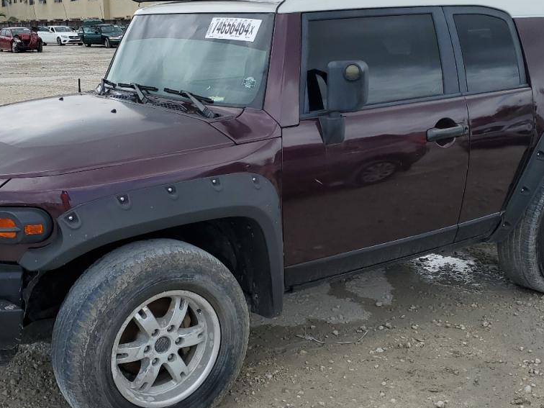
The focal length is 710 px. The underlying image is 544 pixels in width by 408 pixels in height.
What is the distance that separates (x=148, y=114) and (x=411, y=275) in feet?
8.11

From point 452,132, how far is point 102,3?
63702mm

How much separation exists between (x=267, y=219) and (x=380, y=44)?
1.15 m

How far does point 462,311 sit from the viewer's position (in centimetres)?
447

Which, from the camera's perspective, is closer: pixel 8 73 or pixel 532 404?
pixel 532 404

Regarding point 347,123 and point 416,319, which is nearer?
point 347,123

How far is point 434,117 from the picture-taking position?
3747 mm

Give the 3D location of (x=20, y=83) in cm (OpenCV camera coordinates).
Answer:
(-642, -307, 1785)

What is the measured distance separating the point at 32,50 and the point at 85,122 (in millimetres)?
35325

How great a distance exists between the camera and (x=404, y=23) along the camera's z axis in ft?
12.3

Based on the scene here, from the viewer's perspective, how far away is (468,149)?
12.8 feet

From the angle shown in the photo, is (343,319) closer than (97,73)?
Yes

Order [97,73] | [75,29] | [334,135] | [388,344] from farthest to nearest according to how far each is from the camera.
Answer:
[75,29]
[97,73]
[388,344]
[334,135]

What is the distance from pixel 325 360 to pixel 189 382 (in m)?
0.96

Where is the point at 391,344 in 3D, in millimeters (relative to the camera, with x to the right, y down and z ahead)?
(682, 801, 4034)

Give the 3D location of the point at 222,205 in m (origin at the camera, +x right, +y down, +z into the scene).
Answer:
(-0.21, 0.01, 3.02)

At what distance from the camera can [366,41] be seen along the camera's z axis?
11.8 ft

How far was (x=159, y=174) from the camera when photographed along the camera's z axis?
2.92 metres

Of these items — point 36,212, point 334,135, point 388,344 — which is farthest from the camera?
point 388,344

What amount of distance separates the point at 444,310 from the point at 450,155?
1139 millimetres

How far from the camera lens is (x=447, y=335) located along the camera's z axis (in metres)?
4.14

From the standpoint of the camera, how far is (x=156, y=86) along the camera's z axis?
3.76m

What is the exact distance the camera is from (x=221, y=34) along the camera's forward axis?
359cm
